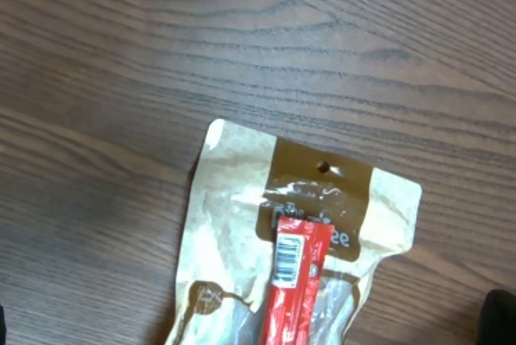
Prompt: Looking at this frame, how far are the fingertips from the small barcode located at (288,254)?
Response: About 17.3cm straight-line.

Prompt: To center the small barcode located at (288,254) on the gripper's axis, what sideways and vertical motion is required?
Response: It's 3.3cm right and 9.5cm down.

